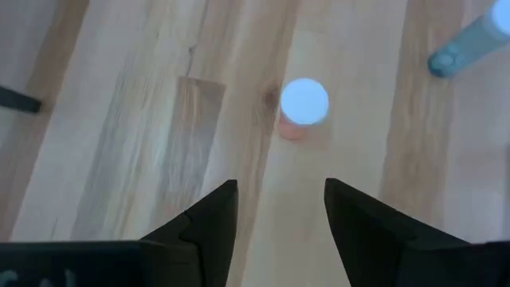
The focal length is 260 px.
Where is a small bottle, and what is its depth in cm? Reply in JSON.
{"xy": [484, 36], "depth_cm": 15.4}
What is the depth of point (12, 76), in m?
0.21
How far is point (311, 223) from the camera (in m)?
0.19
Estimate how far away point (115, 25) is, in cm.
21.7
